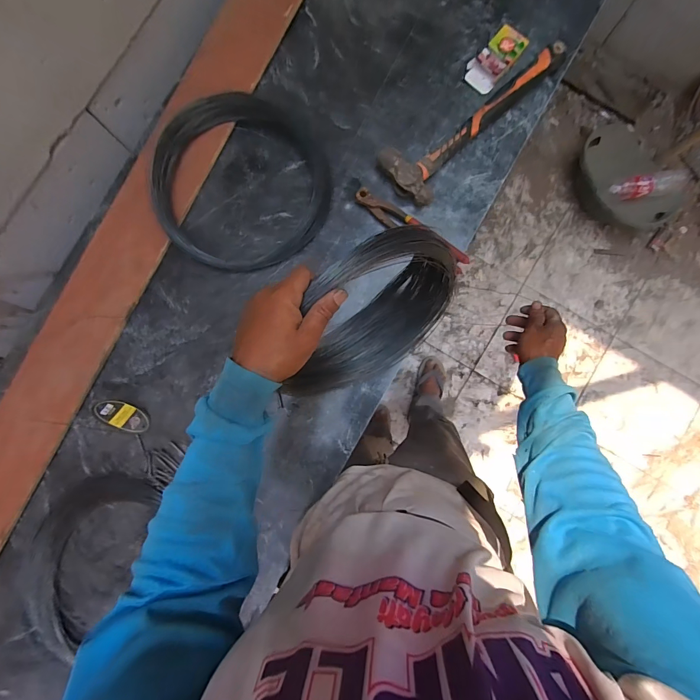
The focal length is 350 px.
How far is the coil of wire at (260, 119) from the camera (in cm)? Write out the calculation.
Opposite edges: (150, 182), (333, 182)
Real size across the view: about 31.1 cm
Size in the image = 333 - 150 = 183 px
Depth = focal length * real size / size in the image = 350 * 31.1 / 183 = 59.5 cm
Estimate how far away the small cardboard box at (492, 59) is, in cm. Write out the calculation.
Opposite edges: (518, 31), (470, 87)
Real size across the view: about 12.9 cm
Size in the image = sqrt((518 - 470)^2 + (87 - 31)^2) = 74 px
Depth = focal length * real size / size in the image = 350 * 12.9 / 74 = 61.0 cm
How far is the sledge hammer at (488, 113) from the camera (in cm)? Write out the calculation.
Opposite edges: (378, 168), (565, 50)
Real size across the view: about 38.0 cm
Size in the image = sqrt((565 - 378)^2 + (168 - 50)^2) = 221 px
Depth = focal length * real size / size in the image = 350 * 38.0 / 221 = 60.2 cm
